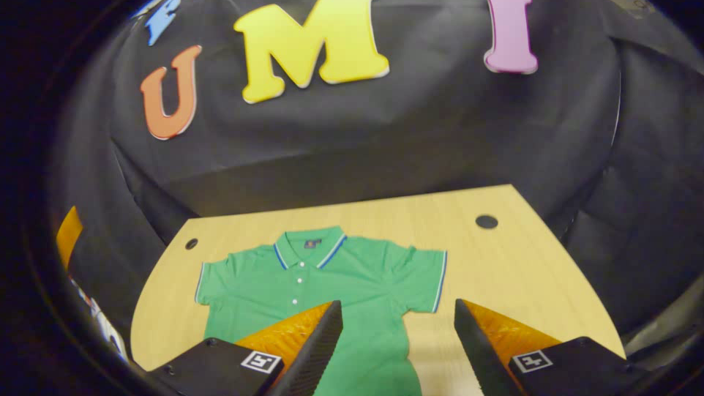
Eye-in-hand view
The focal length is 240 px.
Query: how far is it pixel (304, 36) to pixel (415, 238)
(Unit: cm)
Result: 56
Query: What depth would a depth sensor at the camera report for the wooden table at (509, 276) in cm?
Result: 33
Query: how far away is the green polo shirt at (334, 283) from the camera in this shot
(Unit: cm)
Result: 41
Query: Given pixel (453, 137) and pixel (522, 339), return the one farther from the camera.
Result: pixel (453, 137)
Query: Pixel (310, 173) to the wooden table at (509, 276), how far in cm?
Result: 52
